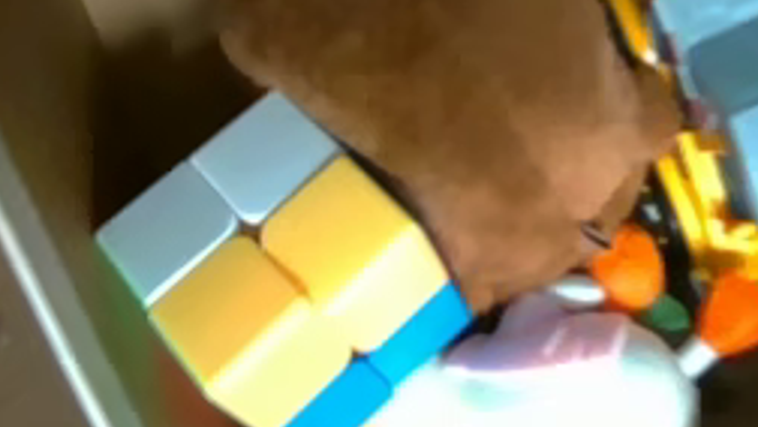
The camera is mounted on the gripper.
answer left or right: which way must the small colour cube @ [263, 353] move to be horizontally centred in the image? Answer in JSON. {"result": "right"}
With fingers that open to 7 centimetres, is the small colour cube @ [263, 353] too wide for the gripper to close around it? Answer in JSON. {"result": false}
